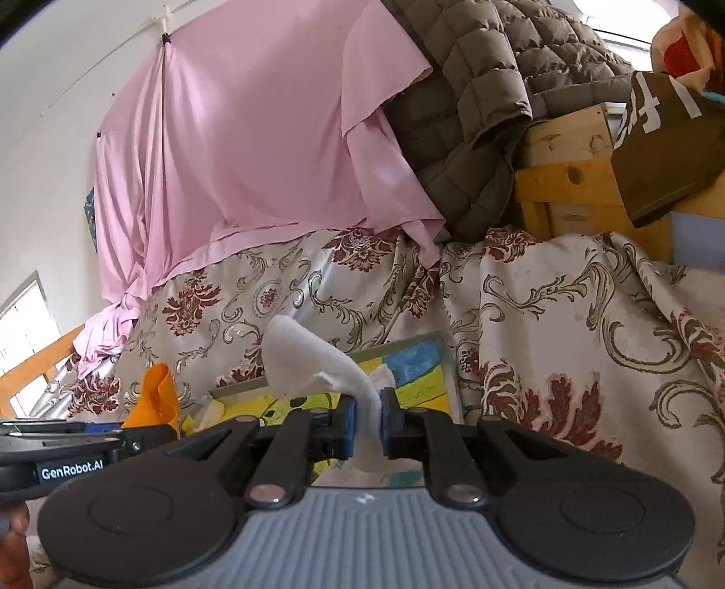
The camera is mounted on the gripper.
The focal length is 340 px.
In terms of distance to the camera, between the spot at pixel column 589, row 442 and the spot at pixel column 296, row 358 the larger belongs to the spot at pixel column 589, row 442.
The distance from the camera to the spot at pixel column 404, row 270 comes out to 52.6 centimetres.
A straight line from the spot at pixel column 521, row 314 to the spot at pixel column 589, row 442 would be 14.4 centimetres long.
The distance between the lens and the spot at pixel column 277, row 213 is 84.3 centimetres.
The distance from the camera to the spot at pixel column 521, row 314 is 28.1 centimetres.
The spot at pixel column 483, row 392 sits 21.7 centimetres from the camera.
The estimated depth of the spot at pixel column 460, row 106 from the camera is 43.8 centimetres.
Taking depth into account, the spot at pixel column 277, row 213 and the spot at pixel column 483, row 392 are 77.2 centimetres apart.
